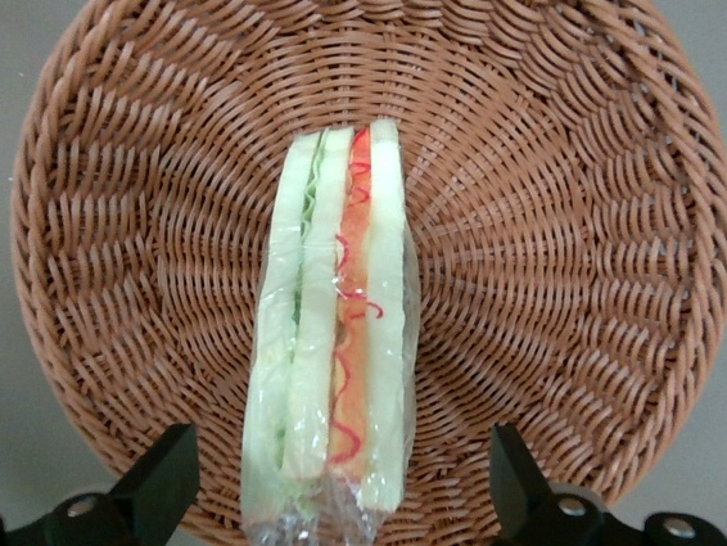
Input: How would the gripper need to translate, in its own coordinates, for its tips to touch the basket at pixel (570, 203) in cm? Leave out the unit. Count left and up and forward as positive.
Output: (-9.9, +7.3, +8.0)
